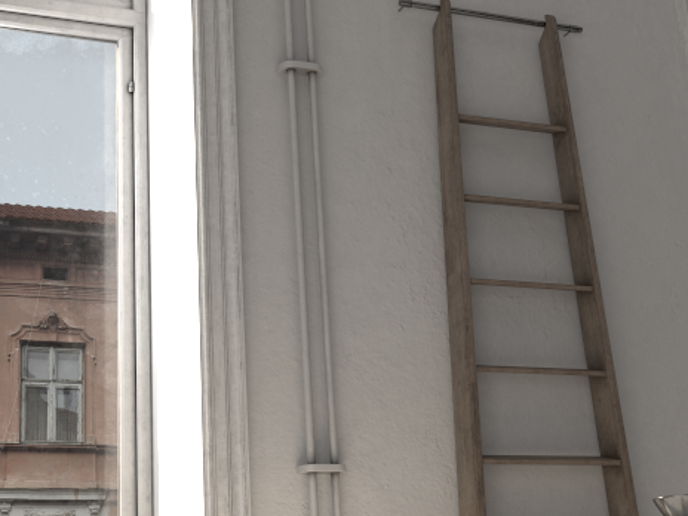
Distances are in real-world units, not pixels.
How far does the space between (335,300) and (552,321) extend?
70 centimetres

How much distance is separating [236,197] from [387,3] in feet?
2.90

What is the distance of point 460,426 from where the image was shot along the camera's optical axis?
3.68m

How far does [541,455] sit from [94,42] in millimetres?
1891

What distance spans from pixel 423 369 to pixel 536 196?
71 cm

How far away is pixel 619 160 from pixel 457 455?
1.18m

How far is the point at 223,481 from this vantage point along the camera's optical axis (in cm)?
339

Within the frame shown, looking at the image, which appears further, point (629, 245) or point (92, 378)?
point (629, 245)

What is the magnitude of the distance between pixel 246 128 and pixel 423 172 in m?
0.56

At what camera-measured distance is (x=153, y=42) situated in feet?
13.5

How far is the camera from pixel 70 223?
3960 millimetres

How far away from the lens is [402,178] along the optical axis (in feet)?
12.7

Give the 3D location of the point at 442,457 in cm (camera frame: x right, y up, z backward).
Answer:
(27, -55, -367)

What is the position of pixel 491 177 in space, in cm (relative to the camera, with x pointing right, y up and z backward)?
(45, 25, -402)

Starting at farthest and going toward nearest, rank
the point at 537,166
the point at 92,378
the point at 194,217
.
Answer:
the point at 537,166 > the point at 92,378 > the point at 194,217

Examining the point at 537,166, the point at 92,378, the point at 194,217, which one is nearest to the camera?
the point at 194,217

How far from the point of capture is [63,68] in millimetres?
4097

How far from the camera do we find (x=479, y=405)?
3.77 metres

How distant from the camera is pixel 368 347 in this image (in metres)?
3.68

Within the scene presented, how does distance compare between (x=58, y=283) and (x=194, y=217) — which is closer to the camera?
(x=194, y=217)

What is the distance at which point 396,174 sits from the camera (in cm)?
388

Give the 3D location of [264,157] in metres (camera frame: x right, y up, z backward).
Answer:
(-0.23, 0.28, -3.71)

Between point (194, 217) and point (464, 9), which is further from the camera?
point (464, 9)
